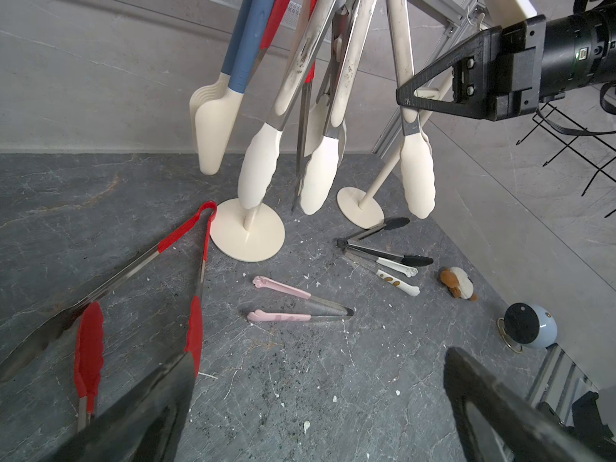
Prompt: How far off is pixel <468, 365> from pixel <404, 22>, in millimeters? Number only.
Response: 260

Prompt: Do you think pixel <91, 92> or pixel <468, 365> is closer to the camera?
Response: pixel <468, 365>

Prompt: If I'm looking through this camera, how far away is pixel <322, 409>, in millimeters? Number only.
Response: 359

